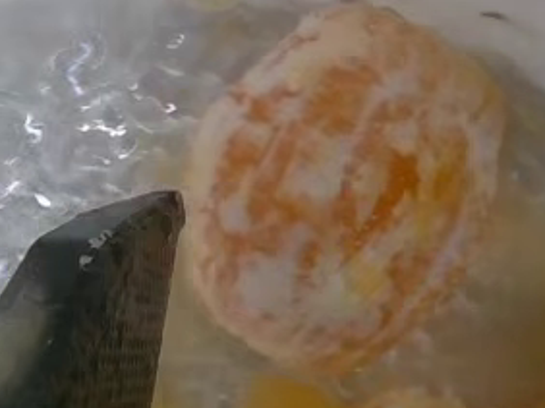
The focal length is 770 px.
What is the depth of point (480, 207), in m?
0.108
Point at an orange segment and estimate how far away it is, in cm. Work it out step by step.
Position in the image: (341, 182)
Endpoints: (240, 336), (438, 39)
Size in pixels = √((438 − 240)² + (336 − 39)²) = 357 px
Actual size ≈ 5.0 cm
Depth = focal length × actual size ÷ size in pixels = 770 × 5.0 ÷ 357 = 10.8 cm
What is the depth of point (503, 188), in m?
0.119
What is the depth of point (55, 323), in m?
0.065
